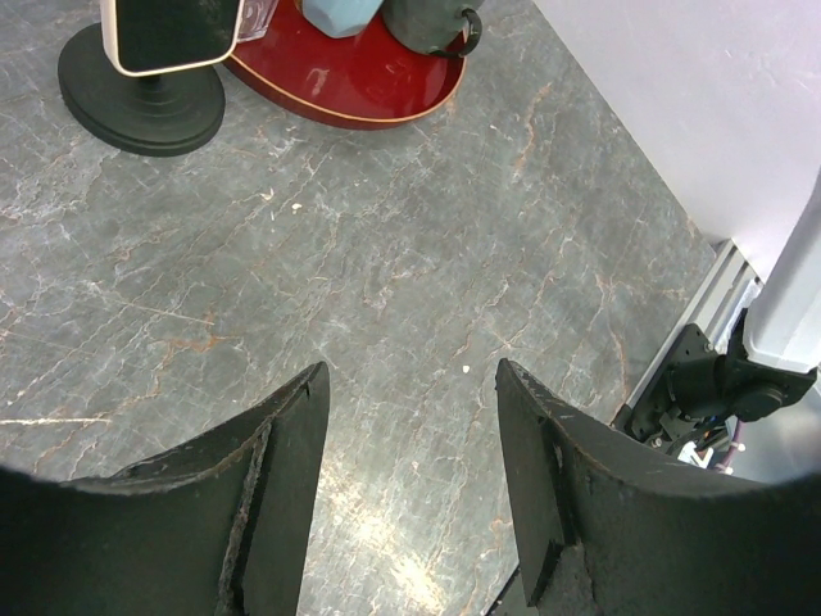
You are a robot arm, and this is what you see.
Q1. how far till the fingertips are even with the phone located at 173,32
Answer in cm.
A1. 21.2 centimeters.

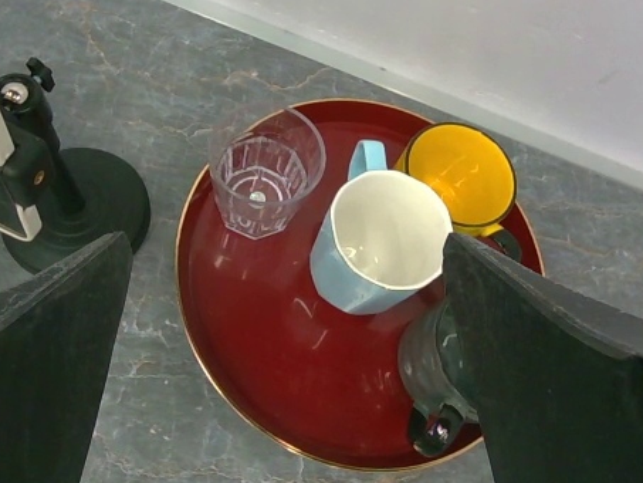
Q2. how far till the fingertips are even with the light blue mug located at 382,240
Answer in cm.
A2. 15.6 centimeters.

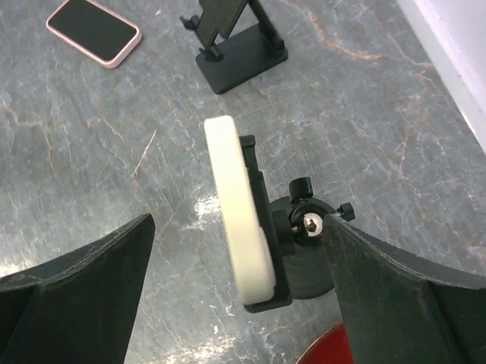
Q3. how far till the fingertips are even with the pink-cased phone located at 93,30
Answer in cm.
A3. 38.3 centimeters.

